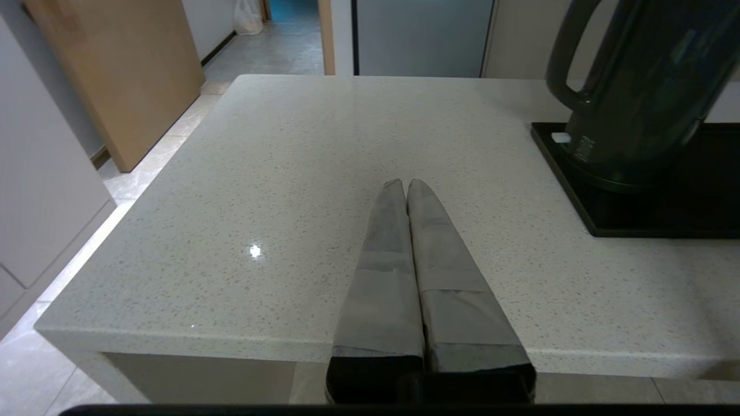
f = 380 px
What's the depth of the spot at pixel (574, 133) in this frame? It's 481 millimetres away.
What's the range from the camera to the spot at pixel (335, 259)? Roughly 402 millimetres.
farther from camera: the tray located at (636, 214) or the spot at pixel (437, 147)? The spot at pixel (437, 147), I'd say.
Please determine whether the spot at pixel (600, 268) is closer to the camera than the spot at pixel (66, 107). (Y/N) Y
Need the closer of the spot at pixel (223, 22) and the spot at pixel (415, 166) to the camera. The spot at pixel (415, 166) sits closer.
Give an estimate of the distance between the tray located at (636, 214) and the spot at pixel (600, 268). approx 99 millimetres
